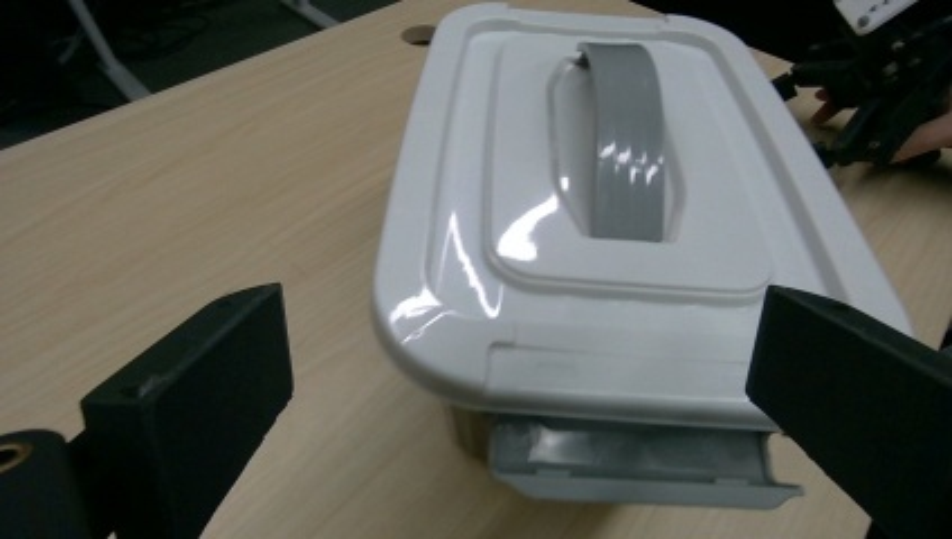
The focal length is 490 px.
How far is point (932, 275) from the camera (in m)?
0.335
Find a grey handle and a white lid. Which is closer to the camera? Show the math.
Grey handle: pixel (629, 120), depth ≈ 18.6 cm
White lid: pixel (546, 320), depth ≈ 14.8 cm
Comparison: 14.8 < 18.6
Closer to the camera: white lid
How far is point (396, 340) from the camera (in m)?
0.138
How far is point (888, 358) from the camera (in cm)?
6.6
